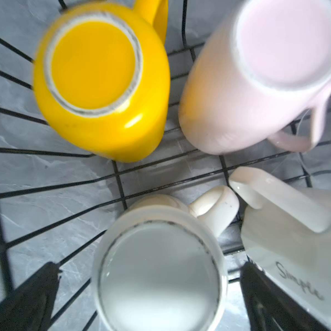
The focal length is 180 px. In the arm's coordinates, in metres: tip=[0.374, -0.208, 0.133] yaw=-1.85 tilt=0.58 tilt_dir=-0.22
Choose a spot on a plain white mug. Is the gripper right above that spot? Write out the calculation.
Plain white mug: at (158, 275)
Going straight down, the gripper lands at: (149, 266)
Error right in the image: about 0.005 m
Error up in the image: about -0.004 m
Image right, in the arm's axes = (cos(yaw), sin(yaw)) = (cos(-1.85), sin(-1.85)) = (-0.276, -0.961)
Image up, in the arm's axes = (-sin(yaw), cos(yaw)) = (0.961, -0.276)
Move = error right * image right + error up * image up = 0.005 * (-0.276, -0.961) + (-0.004) * (0.961, -0.276) = (-0.005, -0.004) m
Target = tip + move = (0.374, -0.208) + (-0.005, -0.004) = (0.369, -0.212) m
Length of the move = sqrt((-0.005)^2 + (-0.004)^2) = 0.006 m
Lined up (within 0.02 m)? 0.006 < 0.02, so yes
